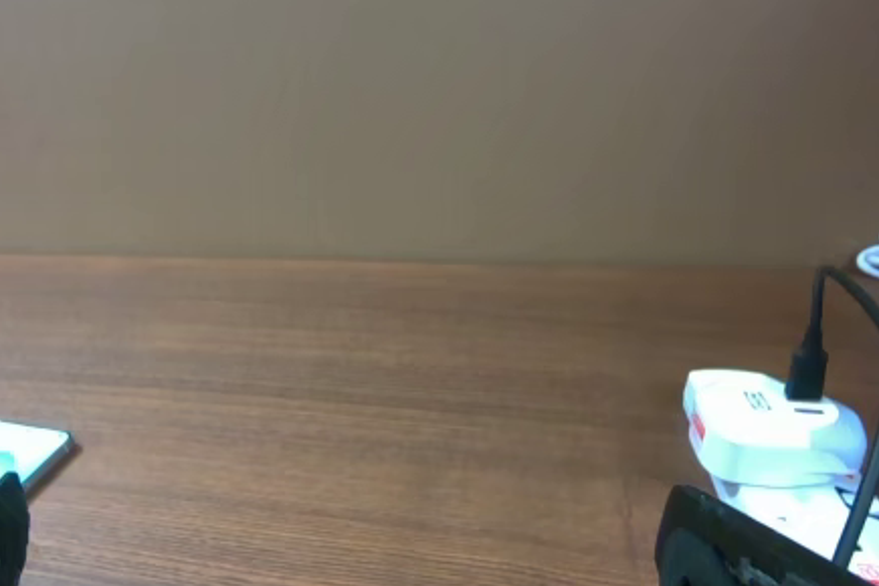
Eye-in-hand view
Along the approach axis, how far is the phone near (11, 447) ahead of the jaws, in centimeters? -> 24.7 centimeters
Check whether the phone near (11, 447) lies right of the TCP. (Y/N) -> N
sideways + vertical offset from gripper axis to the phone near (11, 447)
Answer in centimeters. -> left by 20.6 centimeters / down by 19.2 centimeters
